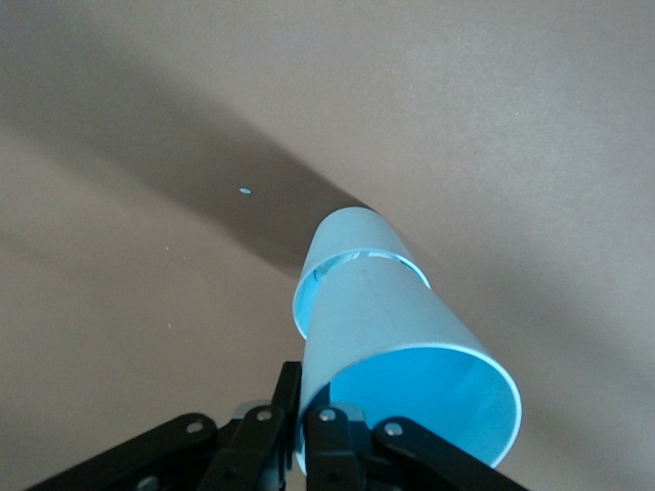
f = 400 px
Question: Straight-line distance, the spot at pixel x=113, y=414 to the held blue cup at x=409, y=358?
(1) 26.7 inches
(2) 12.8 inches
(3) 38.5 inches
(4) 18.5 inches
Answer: 2

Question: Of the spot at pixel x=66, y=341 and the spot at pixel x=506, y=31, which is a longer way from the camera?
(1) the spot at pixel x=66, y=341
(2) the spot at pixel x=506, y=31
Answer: 1

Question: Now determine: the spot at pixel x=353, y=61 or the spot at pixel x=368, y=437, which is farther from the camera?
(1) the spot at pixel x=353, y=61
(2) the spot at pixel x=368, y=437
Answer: 1

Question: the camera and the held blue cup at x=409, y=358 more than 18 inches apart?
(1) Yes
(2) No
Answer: 2

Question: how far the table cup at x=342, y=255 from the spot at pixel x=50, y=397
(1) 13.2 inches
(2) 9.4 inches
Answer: 1

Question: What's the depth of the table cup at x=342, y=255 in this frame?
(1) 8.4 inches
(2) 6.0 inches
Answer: 1

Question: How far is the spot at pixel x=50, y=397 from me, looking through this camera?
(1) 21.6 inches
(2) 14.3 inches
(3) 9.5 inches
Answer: 2

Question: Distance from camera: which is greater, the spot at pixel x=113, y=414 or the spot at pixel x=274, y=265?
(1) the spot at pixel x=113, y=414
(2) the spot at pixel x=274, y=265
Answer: 1

